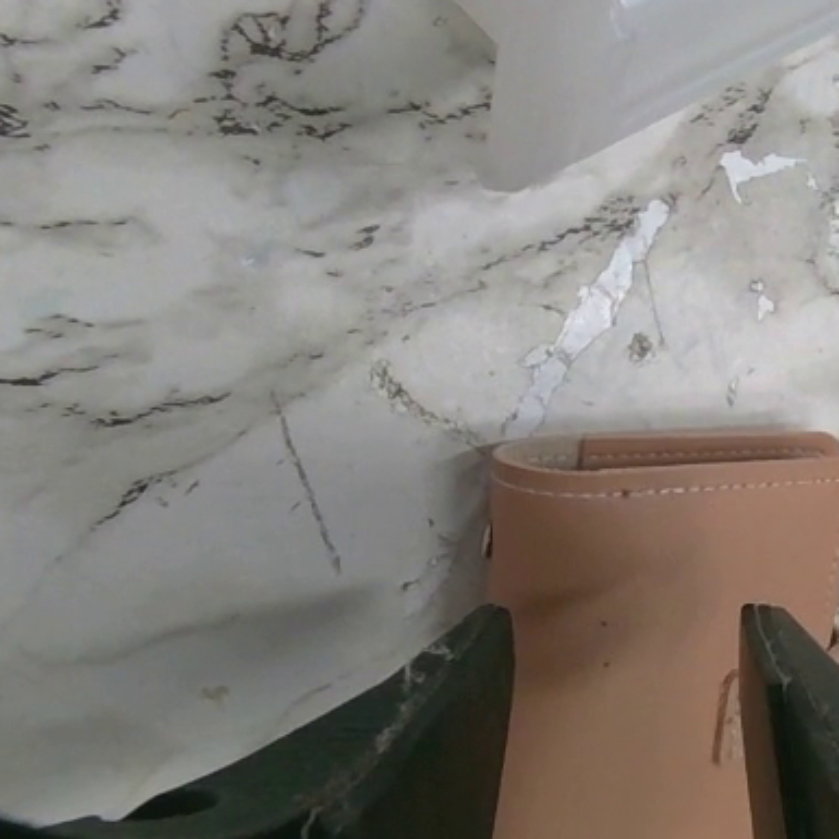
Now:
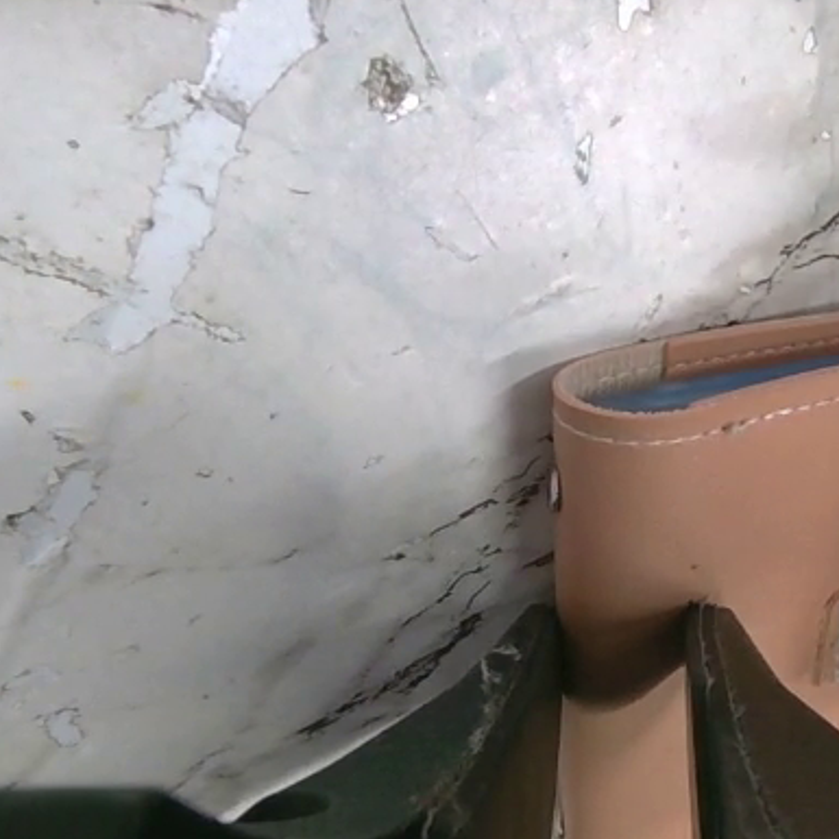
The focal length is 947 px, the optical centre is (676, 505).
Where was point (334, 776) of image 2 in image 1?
on the gripper
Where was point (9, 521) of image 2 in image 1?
[403, 587]
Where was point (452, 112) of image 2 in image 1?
[669, 363]
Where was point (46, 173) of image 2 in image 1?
[476, 387]
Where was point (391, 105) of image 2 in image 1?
[639, 358]
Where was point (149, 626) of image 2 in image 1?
hidden
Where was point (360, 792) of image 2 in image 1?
on the gripper
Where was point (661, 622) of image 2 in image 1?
moved
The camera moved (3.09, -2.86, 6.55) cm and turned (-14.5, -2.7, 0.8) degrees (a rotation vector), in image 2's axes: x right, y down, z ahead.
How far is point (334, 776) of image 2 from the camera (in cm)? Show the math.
Same point in image 1: it moves with the camera, so can't triangulate
Depth by eye ≈ 8.0 cm
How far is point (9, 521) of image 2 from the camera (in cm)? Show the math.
Same point in image 1: (403, 587)
Lens distortion: too large to triangulate
Depth by eye ≈ 9.9 cm
